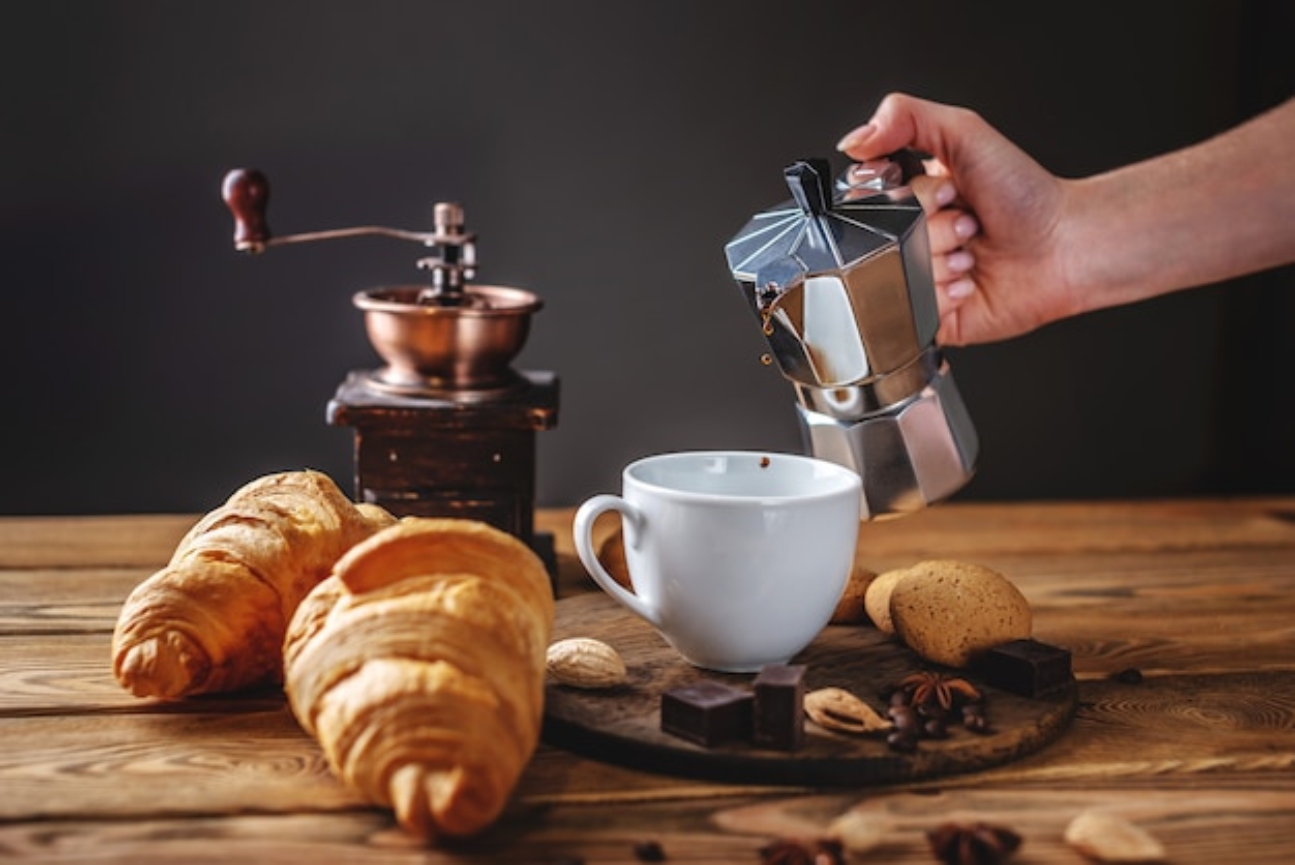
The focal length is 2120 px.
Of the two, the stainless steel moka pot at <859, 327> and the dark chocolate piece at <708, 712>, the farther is the stainless steel moka pot.
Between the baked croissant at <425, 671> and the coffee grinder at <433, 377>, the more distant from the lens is the coffee grinder.
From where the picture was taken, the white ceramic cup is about 0.825 meters away.
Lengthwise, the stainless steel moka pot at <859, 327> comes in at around 0.158 meters.
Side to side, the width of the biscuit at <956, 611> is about 0.059 meters.
